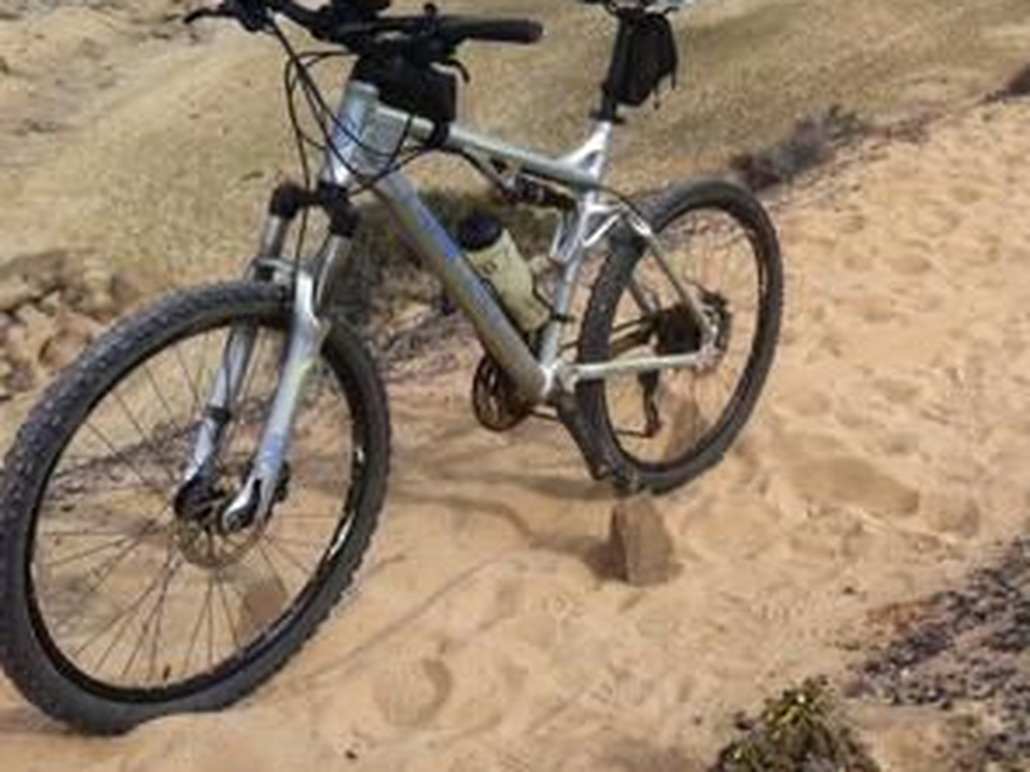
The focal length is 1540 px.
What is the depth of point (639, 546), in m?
4.219
